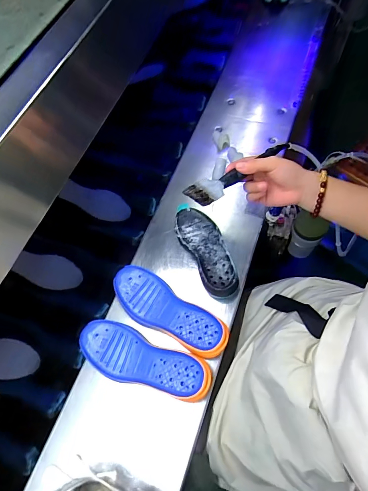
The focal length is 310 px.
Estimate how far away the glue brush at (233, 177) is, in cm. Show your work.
Edge pixels: (183, 195), (289, 145)
Actual size across the line of sight ≈ 16.6 cm
Size in pixels = √((289 - 183)² + (195 - 145)²) = 117 px
Depth = focal length × actual size / size in pixels = 310 × 16.6 / 117 = 44.0 cm
